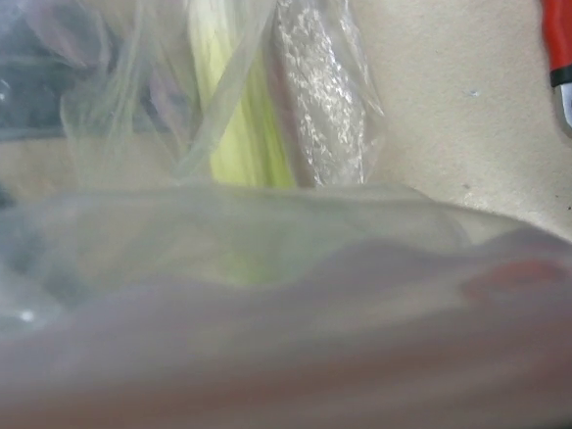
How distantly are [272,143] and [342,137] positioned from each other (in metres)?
0.036

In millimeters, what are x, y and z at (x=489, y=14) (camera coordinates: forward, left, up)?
(209, -94, 94)

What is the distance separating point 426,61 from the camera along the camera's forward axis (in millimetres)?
217

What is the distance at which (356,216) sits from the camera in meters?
0.213

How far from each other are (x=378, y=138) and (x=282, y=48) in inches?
2.75

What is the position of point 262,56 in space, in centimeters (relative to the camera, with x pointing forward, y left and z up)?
(22.7, 1.3, 8.4)

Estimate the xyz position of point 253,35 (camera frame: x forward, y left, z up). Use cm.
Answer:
(22.7, 1.8, 9.5)

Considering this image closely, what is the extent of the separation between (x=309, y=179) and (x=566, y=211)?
118 mm

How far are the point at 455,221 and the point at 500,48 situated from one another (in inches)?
3.27

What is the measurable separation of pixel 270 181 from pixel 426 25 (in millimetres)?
108

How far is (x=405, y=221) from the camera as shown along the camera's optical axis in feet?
0.697

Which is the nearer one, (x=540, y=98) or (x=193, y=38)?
(x=540, y=98)

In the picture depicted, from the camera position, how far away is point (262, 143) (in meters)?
0.223

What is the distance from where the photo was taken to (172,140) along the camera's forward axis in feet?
0.719

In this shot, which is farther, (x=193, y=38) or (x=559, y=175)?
(x=193, y=38)

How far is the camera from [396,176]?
0.732 feet

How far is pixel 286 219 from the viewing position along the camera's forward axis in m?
0.208

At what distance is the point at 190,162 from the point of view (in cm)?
21.7

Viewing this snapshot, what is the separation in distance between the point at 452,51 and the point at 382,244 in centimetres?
10.0

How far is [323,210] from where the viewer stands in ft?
0.701
